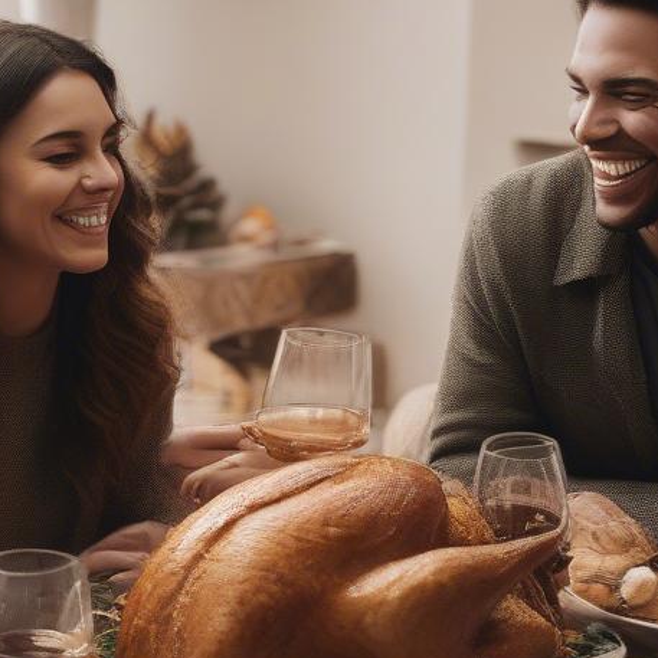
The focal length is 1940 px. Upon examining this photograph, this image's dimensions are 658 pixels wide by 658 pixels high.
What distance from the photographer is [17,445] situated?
224cm

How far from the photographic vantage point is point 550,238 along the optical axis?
2674mm

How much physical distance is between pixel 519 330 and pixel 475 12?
1.80m

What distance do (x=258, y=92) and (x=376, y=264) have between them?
20.7 inches

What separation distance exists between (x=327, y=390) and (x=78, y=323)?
20.1 inches

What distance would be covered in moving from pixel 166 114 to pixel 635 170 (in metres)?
2.50

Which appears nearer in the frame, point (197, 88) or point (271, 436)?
point (271, 436)

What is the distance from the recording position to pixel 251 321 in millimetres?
4343

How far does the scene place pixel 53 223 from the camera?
7.07 feet

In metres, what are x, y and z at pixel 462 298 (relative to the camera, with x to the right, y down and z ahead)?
(0.19, -0.04, 2.69)

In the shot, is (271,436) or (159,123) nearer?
(271,436)

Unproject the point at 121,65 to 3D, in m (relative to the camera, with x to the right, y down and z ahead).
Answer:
(-0.52, -0.66, 4.88)

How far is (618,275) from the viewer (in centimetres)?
261

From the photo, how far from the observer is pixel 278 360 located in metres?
1.92

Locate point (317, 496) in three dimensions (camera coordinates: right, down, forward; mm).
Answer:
(-10, 139, 1609)

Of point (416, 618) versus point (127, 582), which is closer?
point (416, 618)

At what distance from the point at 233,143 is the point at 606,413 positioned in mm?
2377

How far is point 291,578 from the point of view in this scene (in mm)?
1544

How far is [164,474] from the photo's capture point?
2340mm

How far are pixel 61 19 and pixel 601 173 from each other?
2083 mm

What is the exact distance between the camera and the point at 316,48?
15.2ft

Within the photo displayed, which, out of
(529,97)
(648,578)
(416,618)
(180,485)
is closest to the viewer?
(416,618)

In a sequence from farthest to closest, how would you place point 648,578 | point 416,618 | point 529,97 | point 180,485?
1. point 529,97
2. point 180,485
3. point 648,578
4. point 416,618
